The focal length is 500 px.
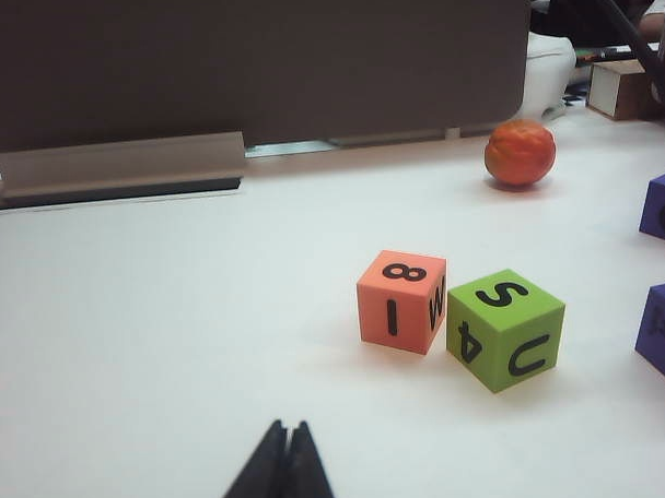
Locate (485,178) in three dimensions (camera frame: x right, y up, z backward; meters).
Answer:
(0.191, 0.088, -0.621)

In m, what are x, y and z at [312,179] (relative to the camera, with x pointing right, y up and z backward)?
(-0.028, 0.095, -0.676)

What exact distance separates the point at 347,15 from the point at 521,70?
0.857 feet

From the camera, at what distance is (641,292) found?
38.6 cm

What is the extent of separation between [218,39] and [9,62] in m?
0.299

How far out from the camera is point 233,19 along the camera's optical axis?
67.4 centimetres

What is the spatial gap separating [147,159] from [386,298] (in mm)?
538

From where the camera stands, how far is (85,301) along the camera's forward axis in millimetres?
451

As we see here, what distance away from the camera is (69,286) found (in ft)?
1.576

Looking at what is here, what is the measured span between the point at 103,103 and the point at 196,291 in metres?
0.434

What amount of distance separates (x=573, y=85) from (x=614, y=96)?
0.143 meters

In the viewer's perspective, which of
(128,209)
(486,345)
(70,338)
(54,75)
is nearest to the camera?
(486,345)

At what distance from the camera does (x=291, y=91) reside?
0.725 m

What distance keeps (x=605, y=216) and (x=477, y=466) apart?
34.2cm

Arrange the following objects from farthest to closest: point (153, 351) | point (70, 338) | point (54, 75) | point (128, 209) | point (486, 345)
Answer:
point (54, 75) → point (128, 209) → point (70, 338) → point (153, 351) → point (486, 345)

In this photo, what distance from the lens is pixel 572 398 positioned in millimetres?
300

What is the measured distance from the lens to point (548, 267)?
430 millimetres

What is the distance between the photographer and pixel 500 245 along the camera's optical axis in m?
0.470

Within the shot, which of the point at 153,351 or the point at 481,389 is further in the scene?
the point at 153,351

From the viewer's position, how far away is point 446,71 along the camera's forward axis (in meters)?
0.713

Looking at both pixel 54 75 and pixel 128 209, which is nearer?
pixel 128 209

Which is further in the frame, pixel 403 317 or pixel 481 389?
pixel 403 317

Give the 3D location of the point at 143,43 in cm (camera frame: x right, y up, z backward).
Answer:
(-25.9, 28.3, -68.9)
